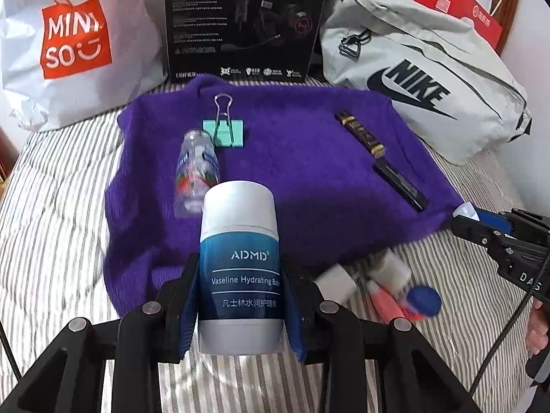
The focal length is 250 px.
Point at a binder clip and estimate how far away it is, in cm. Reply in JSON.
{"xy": [226, 132], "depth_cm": 25.3}
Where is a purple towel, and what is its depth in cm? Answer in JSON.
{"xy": [337, 209], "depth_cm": 22.4}
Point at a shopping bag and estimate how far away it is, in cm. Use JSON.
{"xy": [80, 42], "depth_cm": 18.1}
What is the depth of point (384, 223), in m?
0.217
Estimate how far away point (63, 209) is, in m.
0.210
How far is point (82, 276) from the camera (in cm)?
17.6
